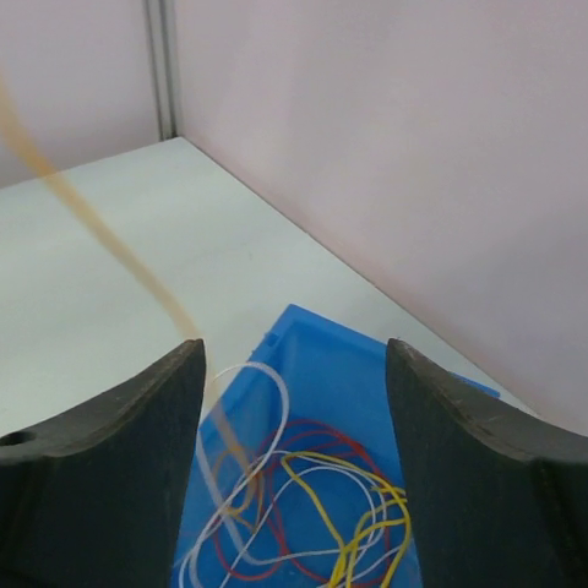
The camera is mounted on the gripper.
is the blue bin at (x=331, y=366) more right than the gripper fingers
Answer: yes
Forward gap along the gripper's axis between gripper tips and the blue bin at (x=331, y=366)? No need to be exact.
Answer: 0.10 m from the fingertips.
